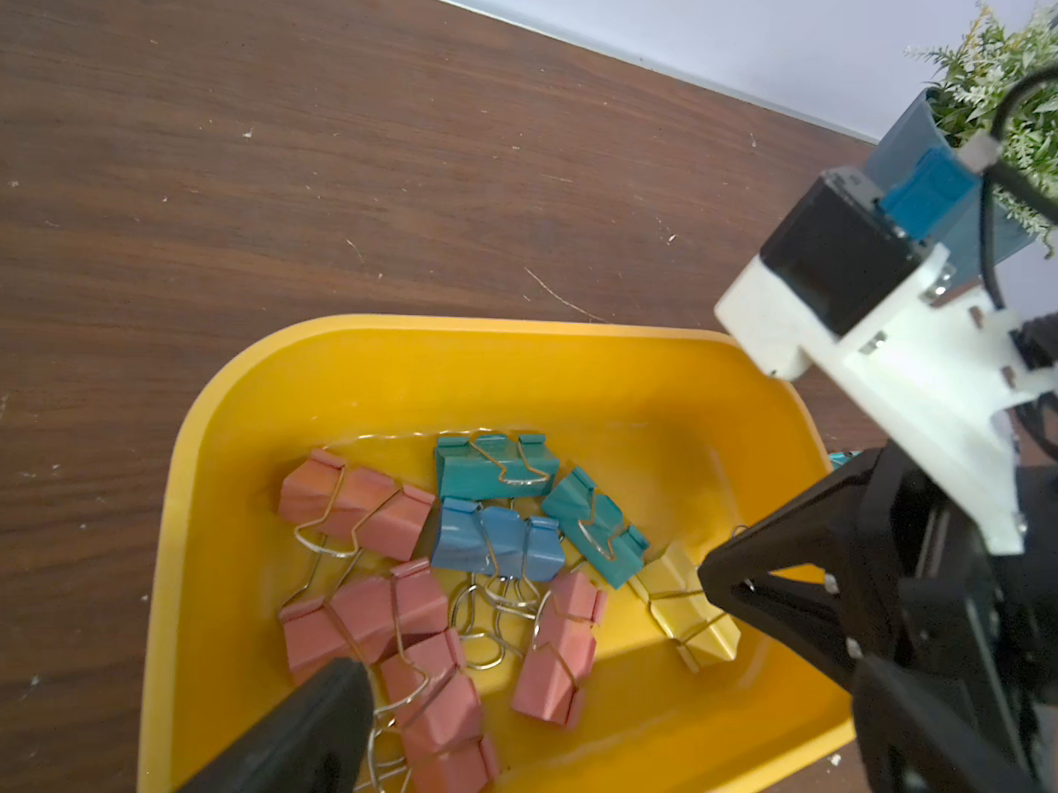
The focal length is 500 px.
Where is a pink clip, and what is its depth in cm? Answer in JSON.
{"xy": [556, 670], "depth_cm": 19.6}
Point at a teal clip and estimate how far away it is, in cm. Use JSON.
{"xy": [611, 542], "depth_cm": 23.0}
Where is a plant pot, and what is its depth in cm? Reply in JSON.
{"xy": [914, 134], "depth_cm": 36.0}
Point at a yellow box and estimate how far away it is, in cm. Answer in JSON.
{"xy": [690, 436], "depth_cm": 29.4}
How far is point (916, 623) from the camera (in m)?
0.110
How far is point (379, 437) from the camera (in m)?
0.225
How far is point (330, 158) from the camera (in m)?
0.280
